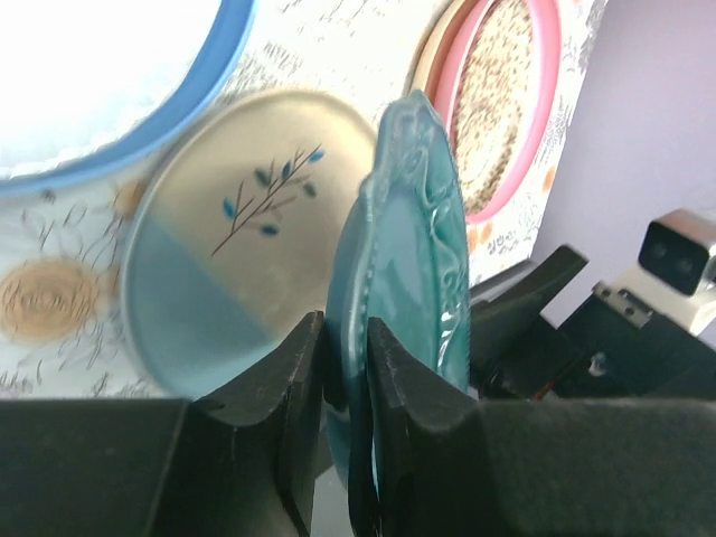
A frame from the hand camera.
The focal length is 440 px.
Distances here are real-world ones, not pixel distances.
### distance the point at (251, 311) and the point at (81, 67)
around 0.155 meters

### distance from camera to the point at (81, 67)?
around 0.155 meters

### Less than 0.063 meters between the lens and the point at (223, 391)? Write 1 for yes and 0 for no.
0

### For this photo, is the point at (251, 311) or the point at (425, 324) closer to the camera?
the point at (425, 324)

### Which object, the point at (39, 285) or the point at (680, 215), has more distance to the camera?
the point at (680, 215)

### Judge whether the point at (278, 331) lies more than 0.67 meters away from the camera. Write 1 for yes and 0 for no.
0

